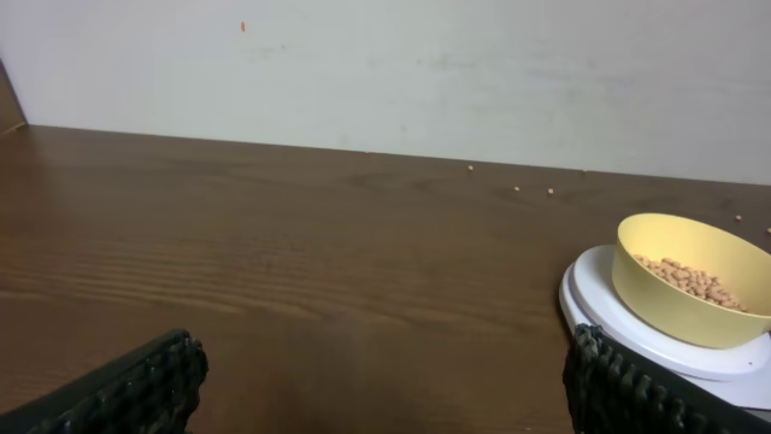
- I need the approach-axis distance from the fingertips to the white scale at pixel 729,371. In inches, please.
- roughly 4.7 inches
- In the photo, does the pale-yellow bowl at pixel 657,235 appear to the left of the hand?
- nope
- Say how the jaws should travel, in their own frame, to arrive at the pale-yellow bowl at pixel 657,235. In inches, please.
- right 9.3 inches; down 3.6 inches; forward 9.0 inches
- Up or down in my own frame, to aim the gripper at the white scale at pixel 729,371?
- down
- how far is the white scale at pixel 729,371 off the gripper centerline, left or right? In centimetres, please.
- right 23.0 centimetres
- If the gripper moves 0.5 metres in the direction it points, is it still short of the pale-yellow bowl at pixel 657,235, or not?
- nope
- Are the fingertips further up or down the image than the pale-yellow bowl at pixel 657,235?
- down
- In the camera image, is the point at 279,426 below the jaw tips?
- yep
